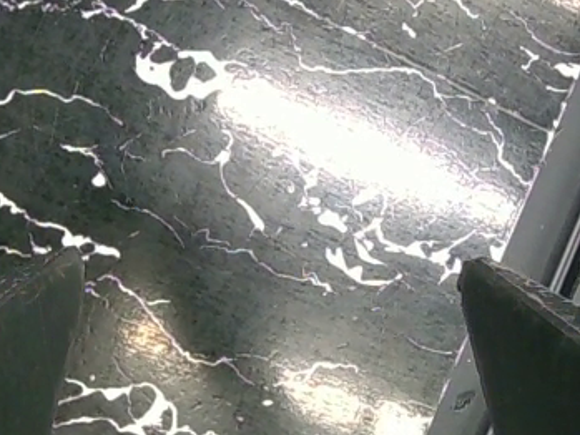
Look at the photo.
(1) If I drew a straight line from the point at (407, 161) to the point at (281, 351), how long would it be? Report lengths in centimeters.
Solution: 11.1 cm.
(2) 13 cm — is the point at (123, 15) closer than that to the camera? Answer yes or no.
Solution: No.
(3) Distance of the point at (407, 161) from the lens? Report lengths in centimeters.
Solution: 31.8 cm.
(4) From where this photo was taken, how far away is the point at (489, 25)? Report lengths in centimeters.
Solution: 31.8 cm.
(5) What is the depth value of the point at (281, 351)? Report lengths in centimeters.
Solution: 31.7 cm.
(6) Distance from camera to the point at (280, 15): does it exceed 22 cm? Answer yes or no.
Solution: Yes.
